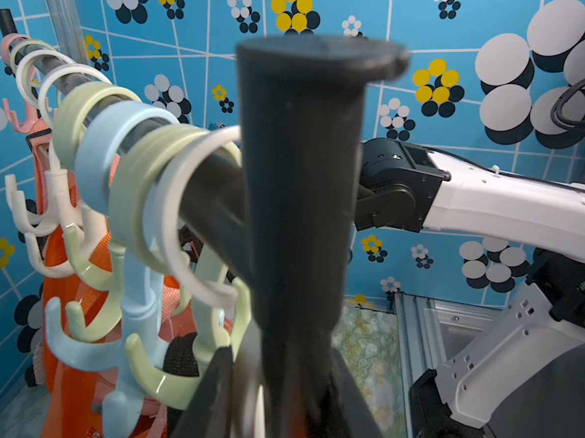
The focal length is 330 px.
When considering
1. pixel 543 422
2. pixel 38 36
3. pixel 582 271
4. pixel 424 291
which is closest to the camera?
pixel 582 271

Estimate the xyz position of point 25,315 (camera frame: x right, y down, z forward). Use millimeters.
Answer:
(-556, 184, 676)

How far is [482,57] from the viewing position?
22.14 inches

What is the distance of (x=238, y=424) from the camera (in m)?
0.091

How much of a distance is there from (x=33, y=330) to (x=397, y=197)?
80.3 centimetres

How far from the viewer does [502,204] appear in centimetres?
30.1

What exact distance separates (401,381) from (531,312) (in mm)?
358

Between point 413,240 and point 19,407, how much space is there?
832mm

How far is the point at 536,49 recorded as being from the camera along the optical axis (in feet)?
1.790

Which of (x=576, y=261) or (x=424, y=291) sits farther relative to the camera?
(x=424, y=291)

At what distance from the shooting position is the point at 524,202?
0.301 metres

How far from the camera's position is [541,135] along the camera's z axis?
0.620m

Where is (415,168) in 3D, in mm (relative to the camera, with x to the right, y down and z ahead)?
(103, -43, 286)

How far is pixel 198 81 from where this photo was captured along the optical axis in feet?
2.146

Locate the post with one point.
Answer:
(300, 187)

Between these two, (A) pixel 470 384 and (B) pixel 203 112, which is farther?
(B) pixel 203 112

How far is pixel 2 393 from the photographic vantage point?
65.6cm

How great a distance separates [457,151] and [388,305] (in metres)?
0.389
